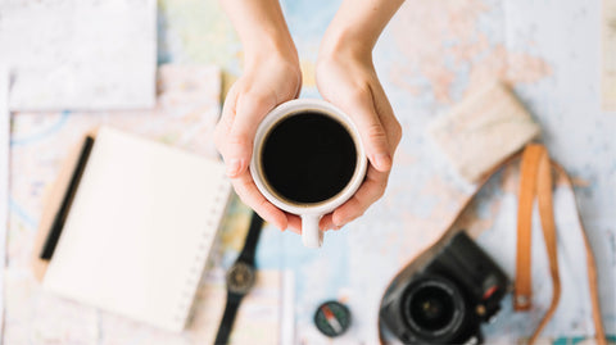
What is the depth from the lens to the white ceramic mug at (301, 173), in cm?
39.1
